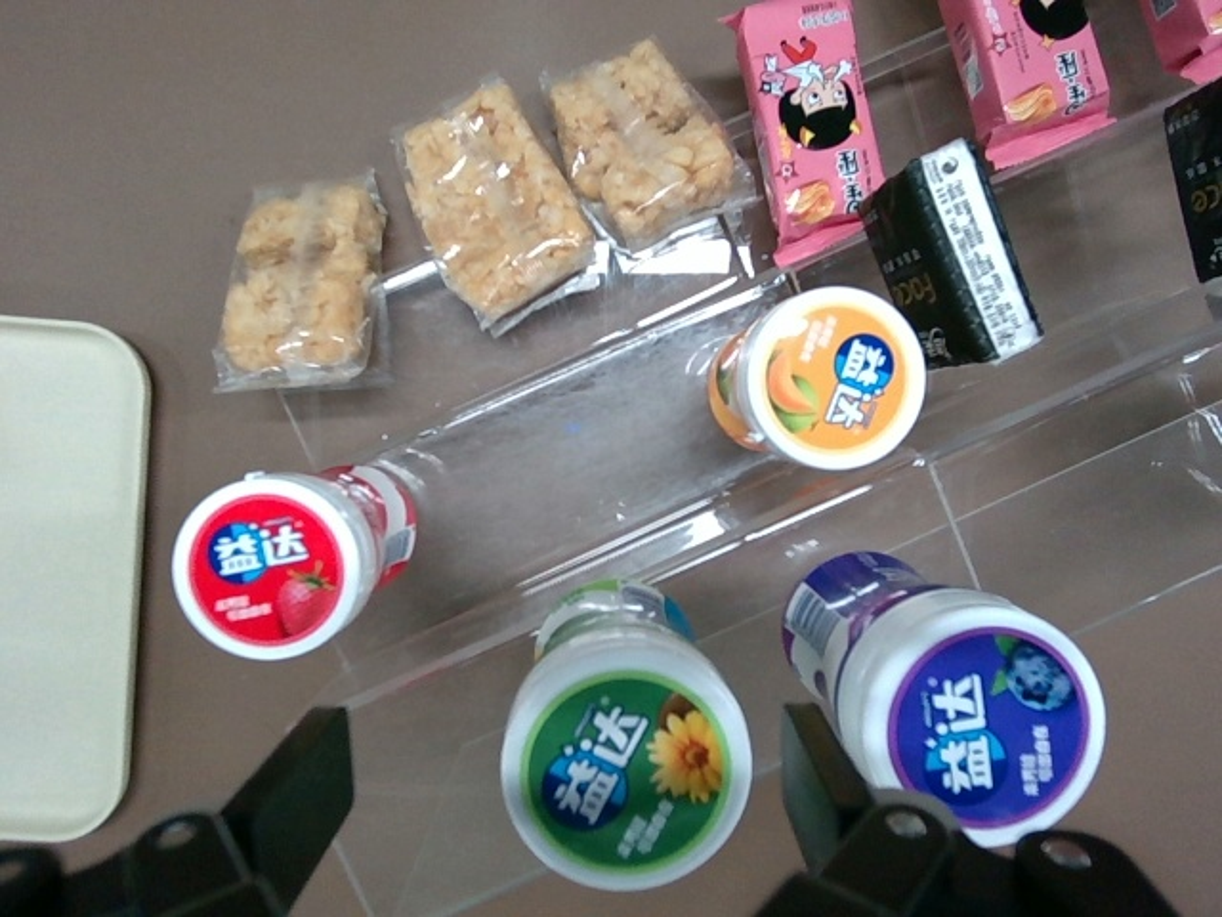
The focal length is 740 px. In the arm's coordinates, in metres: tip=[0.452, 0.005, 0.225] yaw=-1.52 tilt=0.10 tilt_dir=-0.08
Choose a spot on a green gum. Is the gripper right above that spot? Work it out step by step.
Green gum: pixel (629, 763)
Spot straight below the gripper: (574, 707)
Error right in the picture ≈ 0.011 m
Error up in the picture ≈ -0.013 m
Picture right, in the arm's axes = (cos(yaw), sin(yaw)) = (cos(-1.52), sin(-1.52)) = (0.051, -0.999)
Picture up, in the arm's axes = (-sin(yaw), cos(yaw)) = (0.999, 0.051)
Move = error right × picture right + error up × picture up = 0.011 × (0.051, -0.999) + (-0.013) × (0.999, 0.051) = (-0.012, -0.012) m
New position = tip + move = (0.452, 0.005) + (-0.012, -0.012) = (0.440, -0.007) m
Length of the move = √((-0.012)² + (-0.012)²) = 0.017 m
Lined up (within 0.02 m)? 0.017 < 0.02, so yes
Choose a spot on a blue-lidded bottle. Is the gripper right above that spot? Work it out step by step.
Blue-lidded bottle: pixel (965, 713)
Spot straight below the gripper: (574, 707)
Error right in the picture ≈ 0.085 m
Error up in the picture ≈ -0.004 m
Picture right, in the arm's axes = (cos(yaw), sin(yaw)) = (cos(-1.52), sin(-1.52)) = (0.051, -0.999)
Picture up, in the arm's axes = (-sin(yaw), cos(yaw)) = (0.999, 0.051)
Move = error right × picture right + error up × picture up = 0.085 × (0.051, -0.999) + (-0.004) × (0.999, 0.051) = (0.000, -0.085) m
New position = tip + move = (0.452, 0.005) + (0.000, -0.085) = (0.452, -0.080) m
Length of the move = √(0.000² + (-0.085)²) = 0.085 m
Lined up (within 0.02 m)? 0.085 ≥ 0.02, so no
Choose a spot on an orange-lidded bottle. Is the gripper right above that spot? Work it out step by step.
Orange-lidded bottle: pixel (821, 379)
Spot straight below the gripper: (574, 707)
Error right in the picture ≈ 0.072 m
Error up in the picture ≈ 0.073 m
Picture right, in the arm's axes = (cos(yaw), sin(yaw)) = (cos(-1.52), sin(-1.52)) = (0.051, -0.999)
Picture up, in the arm's axes = (-sin(yaw), cos(yaw)) = (0.999, 0.051)
Move = error right × picture right + error up × picture up = 0.072 × (0.051, -0.999) + 0.073 × (0.999, 0.051) = (0.077, -0.068) m
New position = tip + move = (0.452, 0.005) + (0.077, -0.068) = (0.529, -0.063) m
Length of the move = √(0.077² + (-0.068)²) = 0.103 m
Lined up (within 0.02 m)? 0.103 ≥ 0.02, so no
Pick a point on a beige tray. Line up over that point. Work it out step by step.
Beige tray: pixel (58, 633)
Spot straight below the gripper: (574, 707)
Error right in the picture ≈ -0.281 m
Error up in the picture ≈ -0.037 m (as if seen from straight overhead; perspective puts the point's pixel above the landing spot)
Picture right, in the arm's axes = (cos(yaw), sin(yaw)) = (cos(-1.52), sin(-1.52)) = (0.051, -0.999)
Picture up, in the arm's axes = (-sin(yaw), cos(yaw)) = (0.999, 0.051)
Move = error right × picture right + error up × picture up = -0.281 × (0.051, -0.999) + (-0.037) × (0.999, 0.051) = (-0.051, 0.279) m
New position = tip + move = (0.452, 0.005) + (-0.051, 0.279) = (0.401, 0.284) m
Length of the move = √((-0.051)² + 0.279²) = 0.284 m
Already lined up (within 0.02 m)? 0.284 ≥ 0.02, so no
